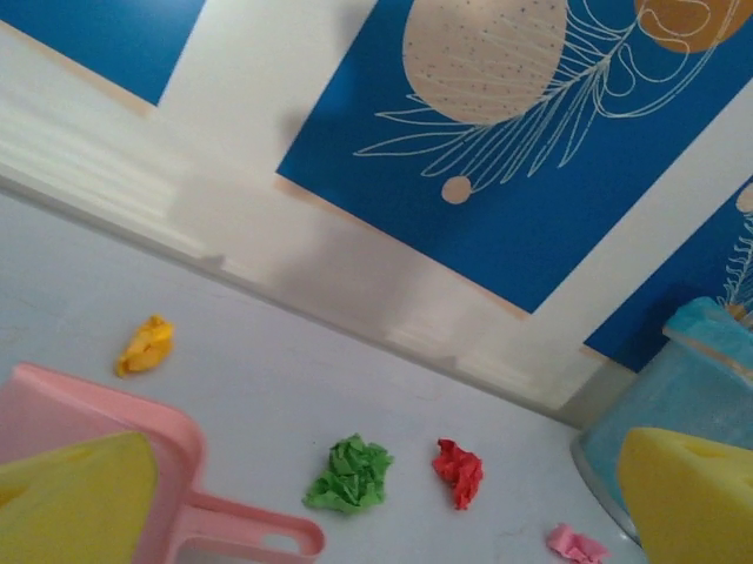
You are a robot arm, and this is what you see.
Imagine looking back at the camera from the far side of the scene. Would the pink dustpan be on your left or right compared to the red scrap at column 459, row 467?
=> right
If the wrist camera rolled 180 degrees about its lens axis, on which side of the red scrap at column 459, row 467 would the pink dustpan appear, right or left?
=> right
Subtracting the camera distance of the red scrap at column 459, row 467 from that of the pink dustpan, is the result positive or negative?
=> negative
